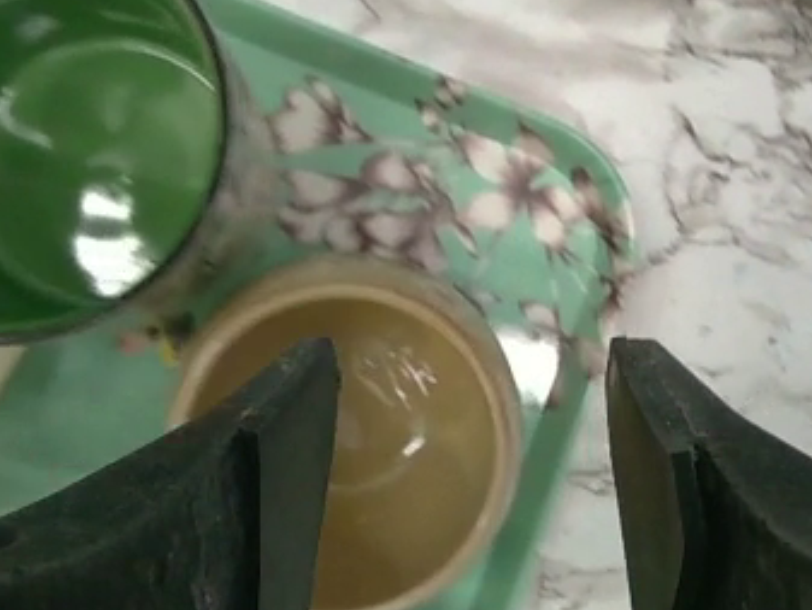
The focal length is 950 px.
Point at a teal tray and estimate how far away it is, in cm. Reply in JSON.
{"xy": [410, 165], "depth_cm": 33.3}
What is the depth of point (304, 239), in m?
0.326
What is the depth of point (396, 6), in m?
0.341
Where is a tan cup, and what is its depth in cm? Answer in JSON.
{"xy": [427, 437], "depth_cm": 31.4}
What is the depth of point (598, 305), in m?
0.332
